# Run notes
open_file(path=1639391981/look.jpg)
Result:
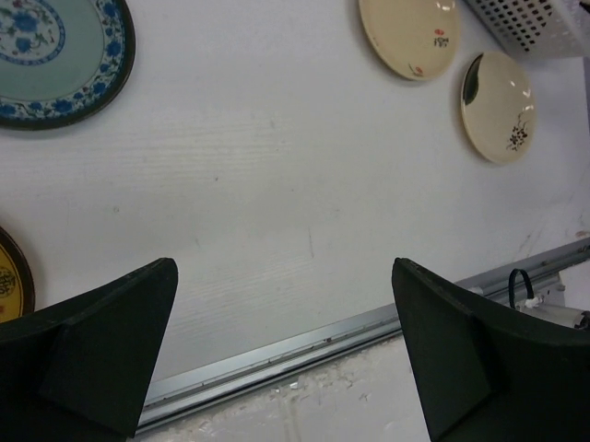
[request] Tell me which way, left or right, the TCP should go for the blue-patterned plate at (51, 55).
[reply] My answer: left.
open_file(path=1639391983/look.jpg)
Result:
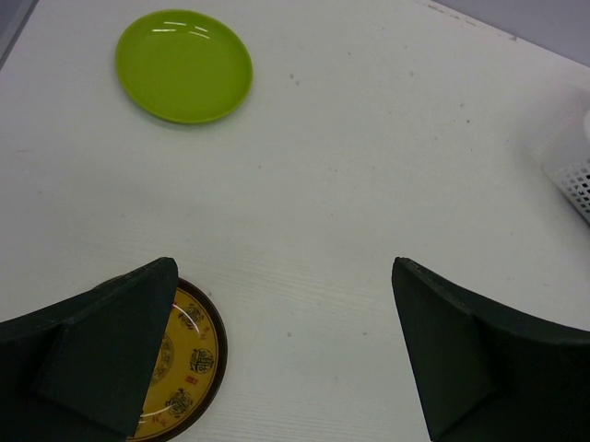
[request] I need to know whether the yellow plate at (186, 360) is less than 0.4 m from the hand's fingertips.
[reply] Yes.
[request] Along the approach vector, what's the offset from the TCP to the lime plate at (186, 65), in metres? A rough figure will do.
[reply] Still 0.32 m.
